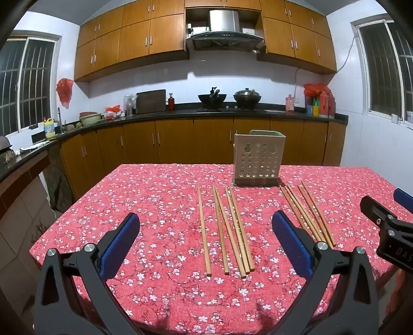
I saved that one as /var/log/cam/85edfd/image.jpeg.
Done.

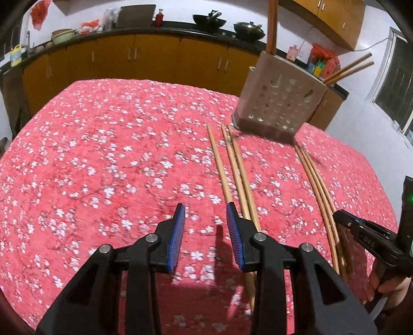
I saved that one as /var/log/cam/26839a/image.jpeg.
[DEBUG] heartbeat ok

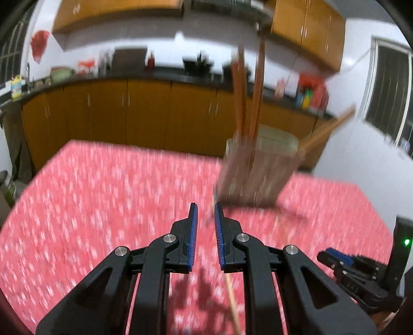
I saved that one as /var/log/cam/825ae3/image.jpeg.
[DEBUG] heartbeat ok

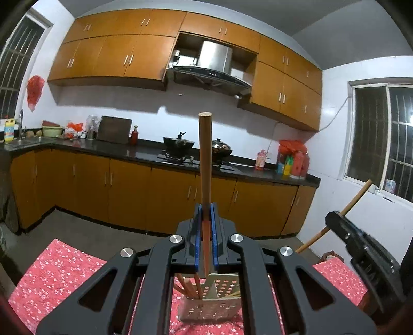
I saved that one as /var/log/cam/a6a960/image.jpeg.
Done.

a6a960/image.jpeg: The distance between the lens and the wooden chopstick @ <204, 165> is 3.6 inches.
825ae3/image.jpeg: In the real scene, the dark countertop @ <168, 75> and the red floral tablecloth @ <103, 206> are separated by 52.5 inches, point to point.
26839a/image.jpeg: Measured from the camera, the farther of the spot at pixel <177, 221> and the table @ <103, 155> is the table @ <103, 155>.
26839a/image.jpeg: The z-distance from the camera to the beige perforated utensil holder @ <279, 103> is 9.1 inches.
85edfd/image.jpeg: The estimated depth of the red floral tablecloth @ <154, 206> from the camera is 13.9 inches.
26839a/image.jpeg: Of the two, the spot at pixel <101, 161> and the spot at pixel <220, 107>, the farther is the spot at pixel <220, 107>.
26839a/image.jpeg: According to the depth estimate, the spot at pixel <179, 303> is 3.7 inches from the camera.
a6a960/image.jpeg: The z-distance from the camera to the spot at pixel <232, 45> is 53.7 inches.
